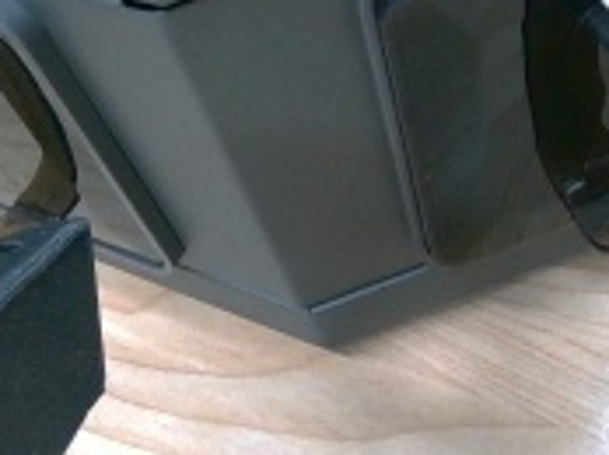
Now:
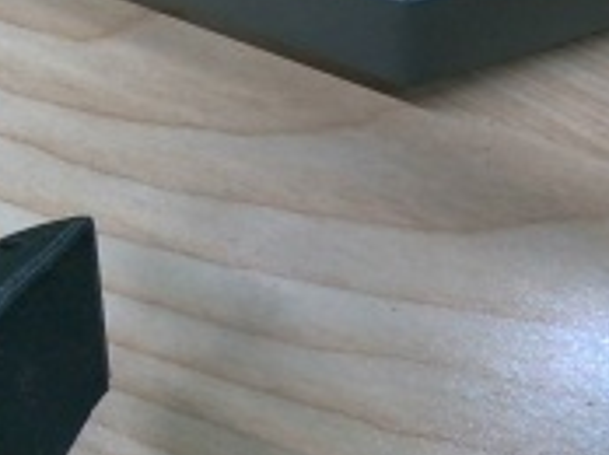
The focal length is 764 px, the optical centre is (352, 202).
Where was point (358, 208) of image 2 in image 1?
[299, 425]
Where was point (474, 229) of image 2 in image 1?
[370, 437]
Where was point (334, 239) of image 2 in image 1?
[284, 447]
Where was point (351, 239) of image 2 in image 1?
[294, 447]
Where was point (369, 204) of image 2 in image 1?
[306, 423]
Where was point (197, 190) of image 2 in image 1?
[200, 417]
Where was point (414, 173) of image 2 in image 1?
[335, 400]
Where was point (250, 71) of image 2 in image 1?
[234, 331]
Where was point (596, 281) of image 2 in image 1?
out of view
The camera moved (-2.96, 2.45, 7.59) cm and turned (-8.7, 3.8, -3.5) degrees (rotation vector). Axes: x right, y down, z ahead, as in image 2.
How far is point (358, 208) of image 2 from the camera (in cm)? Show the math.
Same point in image 1: (299, 425)
Lens distortion: small
Corrected for the turn = (299, 425) rotated by (8.7, -3.8, 3.5) degrees = (240, 300)
Parallax in x = 240 - 358 = -118 px
Pixels from centre = 240 - 352 = -112 px
Depth = (focal length * move right - pixels from centre * move ahead) / parallax = (764 * (-2.96) - (-112) * 7.59) / (-118) = (-2261.44 - (-850.08)) / (-118) = -1411.36 / (-118) = 12.0 cm
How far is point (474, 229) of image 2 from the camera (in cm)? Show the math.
Same point in image 1: (370, 437)
Lens distortion: small
Corrected for the turn = (370, 437) rotated by (8.7, -3.8, 3.5) degrees = (309, 314)
Parallax in x = 309 - 474 = -165 px
Pixels from centre = 309 - 352 = -43 px
Depth = (focal length * move right - pixels from centre * move ahead) / parallax = (764 * (-2.96) - (-43) * 7.59) / (-165) = (-2261.44 - (-326.37)) / (-165) = -1935.07 / (-165) = 11.7 cm
